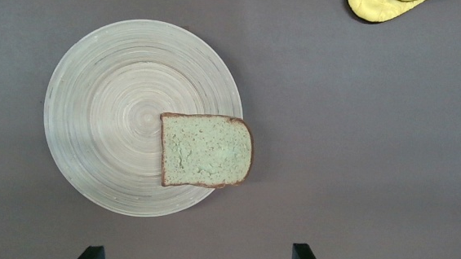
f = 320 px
Left or right: which way does the bread travel to reach the plate at [133, 71] in this shot? left
Moving the gripper 46 cm ahead, are its fingertips carried past the plate at [133, 71]? yes
Based on this camera view, which vertical direction (up or down) moves the gripper toward the plate at [133, 71]? up
